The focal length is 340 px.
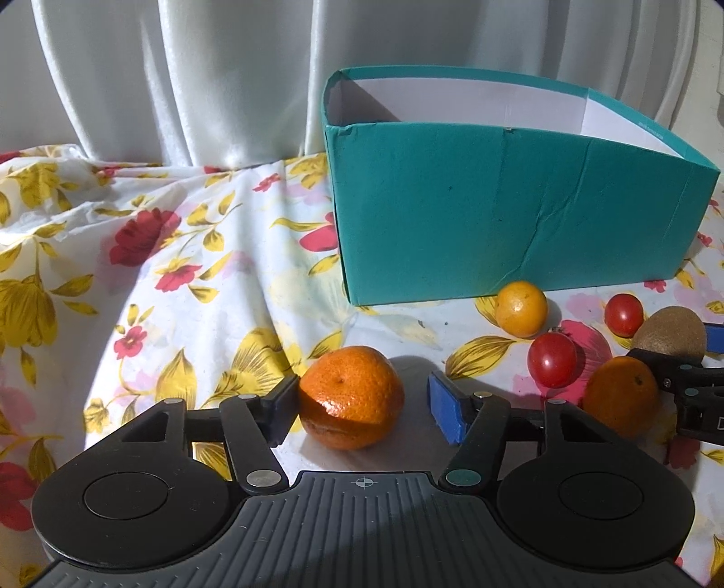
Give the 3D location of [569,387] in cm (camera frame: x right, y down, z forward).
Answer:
(11.3, 4.9, 15.5)

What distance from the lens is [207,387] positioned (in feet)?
0.56

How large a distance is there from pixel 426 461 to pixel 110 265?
29.5 cm

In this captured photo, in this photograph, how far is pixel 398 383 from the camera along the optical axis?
0.465 ft

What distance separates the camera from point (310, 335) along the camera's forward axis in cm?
19.3

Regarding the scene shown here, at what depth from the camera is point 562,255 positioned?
0.18m

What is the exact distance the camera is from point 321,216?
0.28m

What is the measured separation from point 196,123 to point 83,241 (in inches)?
7.07

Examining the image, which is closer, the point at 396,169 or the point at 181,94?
the point at 396,169

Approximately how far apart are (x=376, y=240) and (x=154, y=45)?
349 millimetres

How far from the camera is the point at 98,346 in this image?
0.641 ft

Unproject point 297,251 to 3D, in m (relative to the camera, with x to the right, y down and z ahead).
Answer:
(-0.047, -0.035, 0.246)

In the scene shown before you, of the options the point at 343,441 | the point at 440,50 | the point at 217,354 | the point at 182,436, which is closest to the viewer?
the point at 182,436

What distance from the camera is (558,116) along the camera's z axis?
0.964 ft

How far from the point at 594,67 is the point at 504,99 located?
25.5 centimetres

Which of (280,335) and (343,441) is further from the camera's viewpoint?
(280,335)

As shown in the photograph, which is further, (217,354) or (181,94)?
(181,94)

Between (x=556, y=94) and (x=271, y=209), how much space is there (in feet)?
1.08

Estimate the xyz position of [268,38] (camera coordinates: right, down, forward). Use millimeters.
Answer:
(-96, -267, 262)

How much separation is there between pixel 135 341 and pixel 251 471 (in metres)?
0.19

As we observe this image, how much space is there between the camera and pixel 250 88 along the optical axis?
0.30 meters

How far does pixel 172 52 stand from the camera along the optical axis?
232 millimetres

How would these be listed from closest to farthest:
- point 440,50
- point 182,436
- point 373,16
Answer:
point 182,436, point 373,16, point 440,50
